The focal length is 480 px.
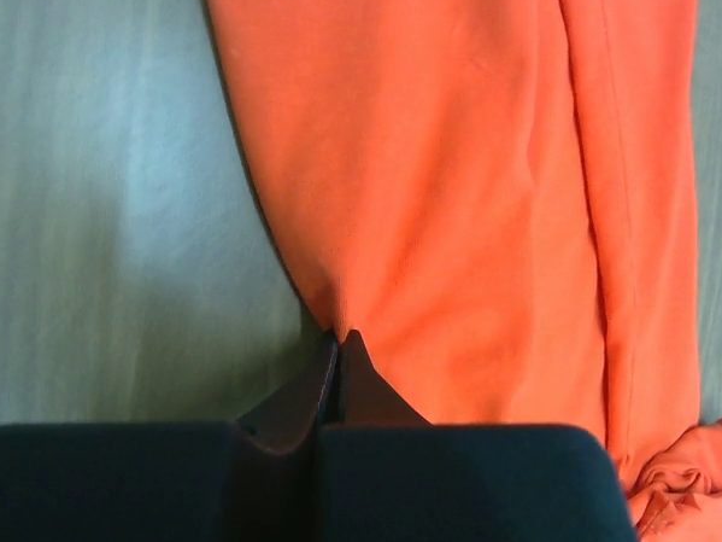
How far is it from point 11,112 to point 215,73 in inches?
1.89

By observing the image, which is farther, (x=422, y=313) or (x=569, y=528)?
(x=422, y=313)

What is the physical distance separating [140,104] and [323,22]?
5.9 centimetres

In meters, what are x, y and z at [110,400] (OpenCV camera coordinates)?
(-0.063, 0.032, 0.118)

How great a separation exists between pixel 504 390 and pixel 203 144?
0.14m

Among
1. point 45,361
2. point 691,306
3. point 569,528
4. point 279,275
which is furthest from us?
point 691,306

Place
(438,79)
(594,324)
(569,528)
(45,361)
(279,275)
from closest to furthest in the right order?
(569,528) → (45,361) → (279,275) → (438,79) → (594,324)

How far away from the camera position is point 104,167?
113 mm

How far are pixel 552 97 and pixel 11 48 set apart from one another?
0.18 meters

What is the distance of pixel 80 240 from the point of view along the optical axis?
0.11 metres

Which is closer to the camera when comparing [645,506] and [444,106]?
[444,106]

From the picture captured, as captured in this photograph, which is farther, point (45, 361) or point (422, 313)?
point (422, 313)

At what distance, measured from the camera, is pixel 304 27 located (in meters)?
0.14

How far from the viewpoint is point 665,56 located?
224 millimetres

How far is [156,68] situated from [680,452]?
0.31 metres

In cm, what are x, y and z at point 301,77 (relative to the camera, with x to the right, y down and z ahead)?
(-1.7, -5.6, 14.0)

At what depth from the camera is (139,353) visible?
0.395 feet

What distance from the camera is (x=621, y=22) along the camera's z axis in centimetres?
21.1

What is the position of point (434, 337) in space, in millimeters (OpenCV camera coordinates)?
(26, 23, 168)

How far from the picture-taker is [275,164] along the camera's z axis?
0.14 metres

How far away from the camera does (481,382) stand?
17.9cm

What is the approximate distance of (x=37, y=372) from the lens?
0.11 m
